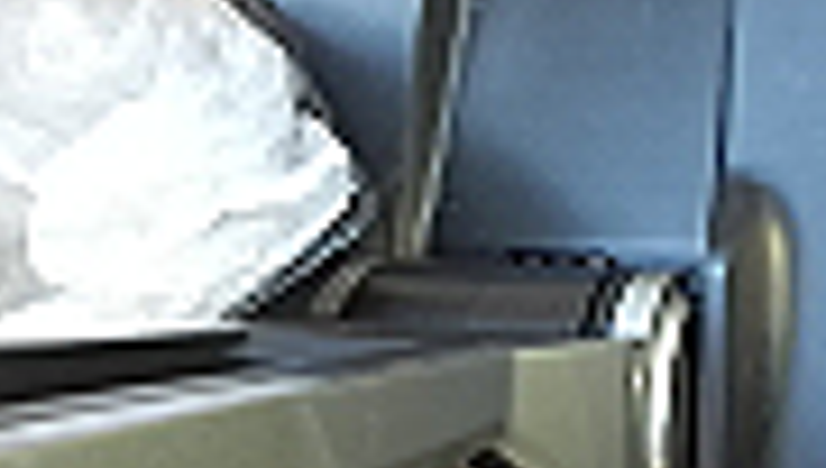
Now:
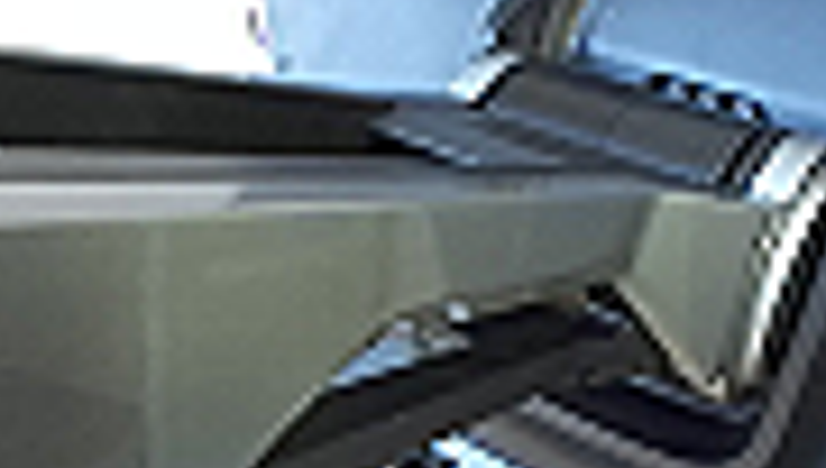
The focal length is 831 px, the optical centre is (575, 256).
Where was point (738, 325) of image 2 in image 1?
[637, 465]
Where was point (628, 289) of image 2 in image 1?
[512, 452]
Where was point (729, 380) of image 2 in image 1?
out of view
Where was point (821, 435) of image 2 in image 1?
out of view
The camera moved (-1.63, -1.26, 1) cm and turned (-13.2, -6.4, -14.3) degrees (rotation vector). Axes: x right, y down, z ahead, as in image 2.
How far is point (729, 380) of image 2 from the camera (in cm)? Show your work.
Match in image 1: out of view, so can't triangulate
Depth ≈ 35.7 cm
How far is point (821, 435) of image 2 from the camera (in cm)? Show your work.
Match in image 1: out of view, so can't triangulate
Depth ≈ 40.1 cm
